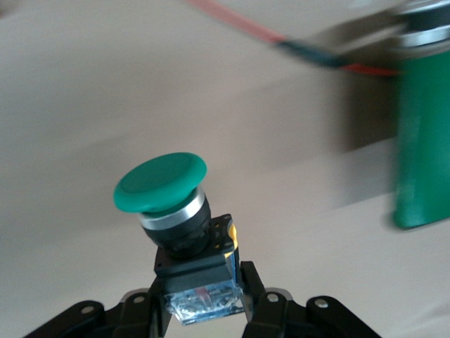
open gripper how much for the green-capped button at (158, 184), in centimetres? About 3.7 centimetres.
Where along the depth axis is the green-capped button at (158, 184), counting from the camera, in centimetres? About 10.1 centimetres.
